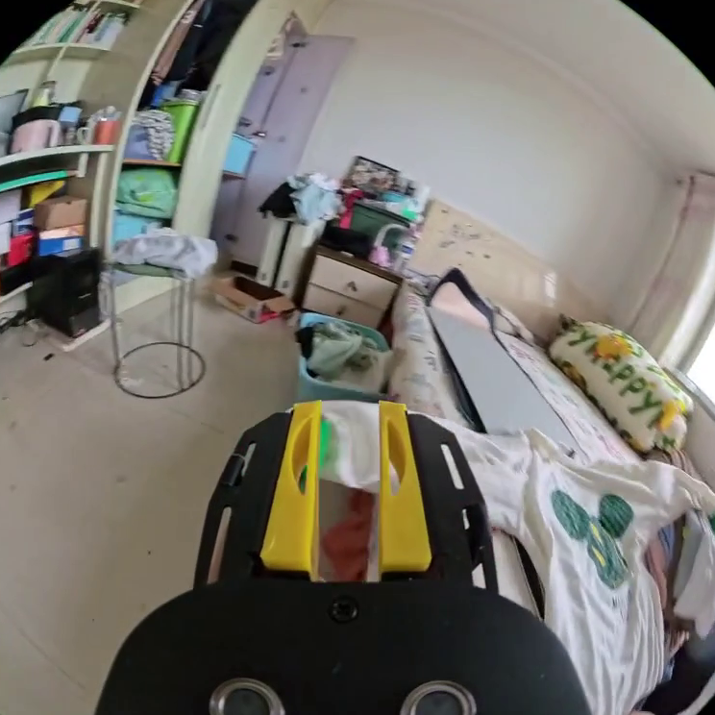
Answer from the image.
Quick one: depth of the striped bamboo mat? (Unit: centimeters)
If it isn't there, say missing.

missing

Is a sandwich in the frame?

No.

The metal stool is how far from the camera? (Unit: centimeters)
If it isn't there, say missing.

133.2 cm.

how far is it the bed at (412, 362) to the surface at (121, 406)
(Unit: centimeters)
If it isn't there, say missing.

102.6 cm.

